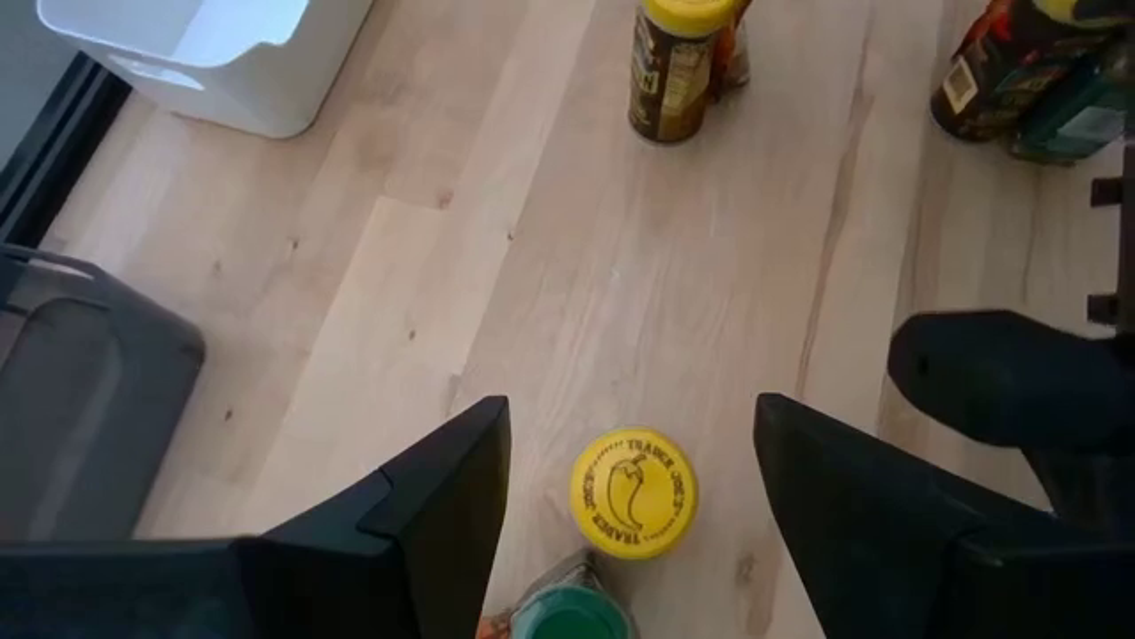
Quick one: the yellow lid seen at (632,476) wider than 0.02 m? Yes.
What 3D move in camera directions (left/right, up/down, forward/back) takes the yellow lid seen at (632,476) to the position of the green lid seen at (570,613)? Left 0.023 m, then down 0.045 m, then back 0.012 m.
